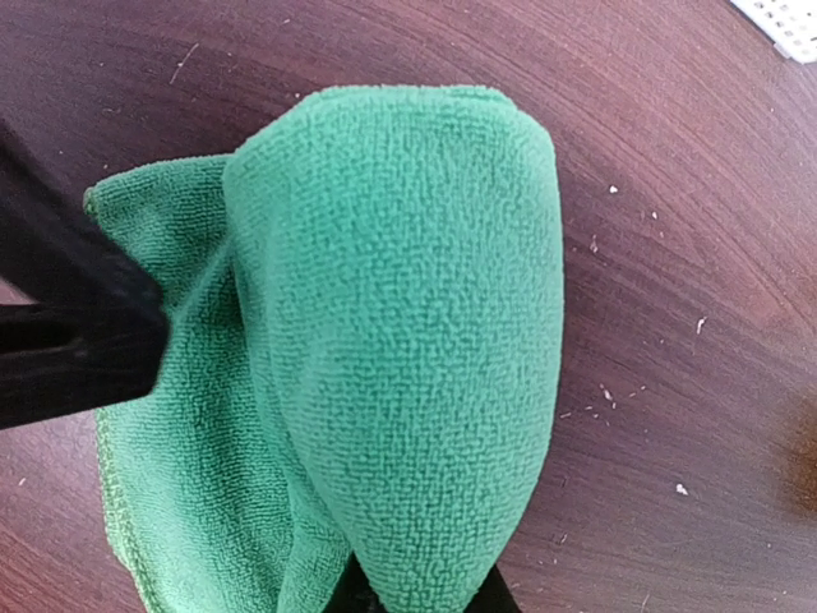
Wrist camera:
**The gripper tips — how far from the green towel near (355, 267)? Tell me briefly.**
6.6 cm from the fingertips.

